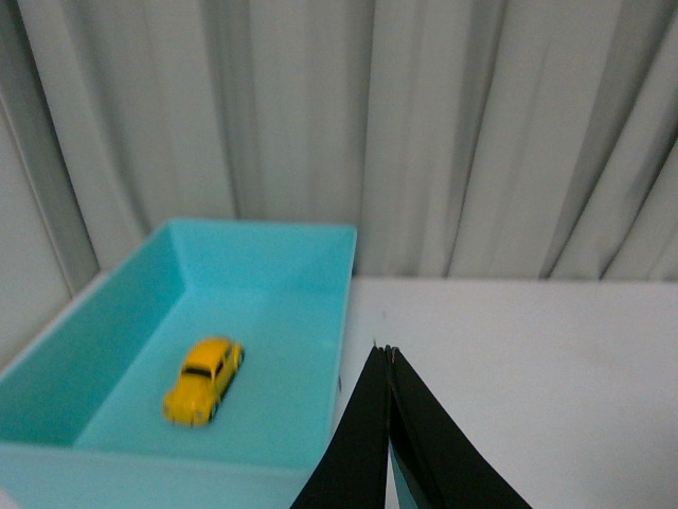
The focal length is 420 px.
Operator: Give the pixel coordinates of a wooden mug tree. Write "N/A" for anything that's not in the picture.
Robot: N/A
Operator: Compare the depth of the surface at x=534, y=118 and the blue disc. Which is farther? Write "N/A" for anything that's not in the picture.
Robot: N/A
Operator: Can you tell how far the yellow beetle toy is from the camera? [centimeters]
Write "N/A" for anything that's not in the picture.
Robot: ~38.7 centimeters
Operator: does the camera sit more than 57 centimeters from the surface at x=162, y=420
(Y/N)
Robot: N
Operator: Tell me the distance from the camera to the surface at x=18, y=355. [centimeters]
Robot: ~47.9 centimeters
